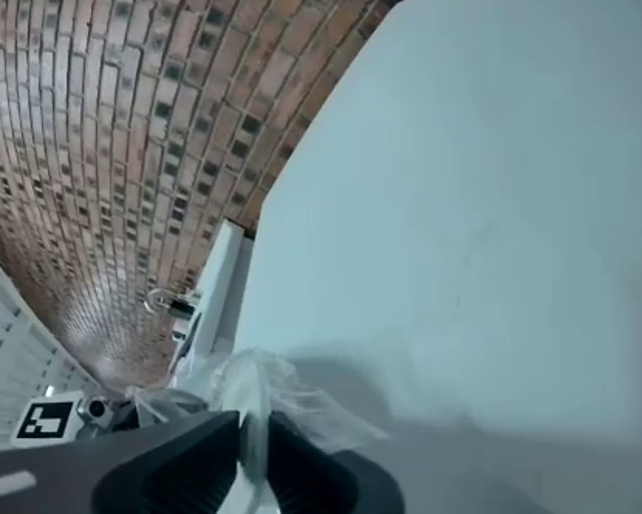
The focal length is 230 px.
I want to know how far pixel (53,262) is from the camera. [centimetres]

82.4 centimeters.

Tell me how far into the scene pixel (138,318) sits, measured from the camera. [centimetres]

Around 127.7 centimeters.

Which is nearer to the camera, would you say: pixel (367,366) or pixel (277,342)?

The closer one is pixel (367,366).

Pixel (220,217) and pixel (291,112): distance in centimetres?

About 42.0 centimeters.

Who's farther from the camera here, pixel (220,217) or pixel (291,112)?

Pixel (220,217) sits farther back.

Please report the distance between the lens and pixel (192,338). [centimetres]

Maybe 51.1 centimeters.

